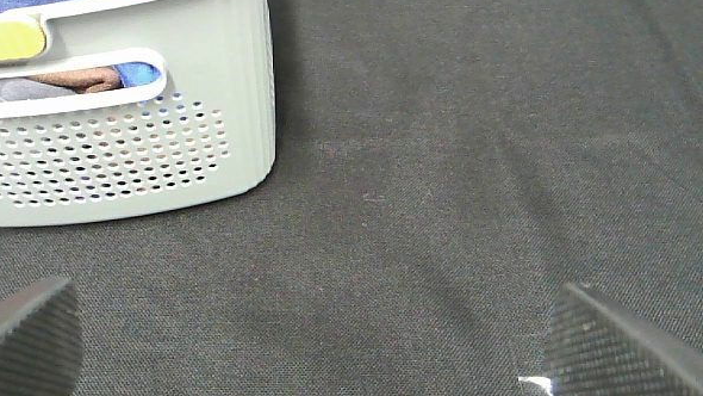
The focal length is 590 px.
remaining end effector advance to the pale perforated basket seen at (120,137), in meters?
0.249 meters.
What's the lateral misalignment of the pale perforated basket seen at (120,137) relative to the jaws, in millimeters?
Left by 119 millimeters.
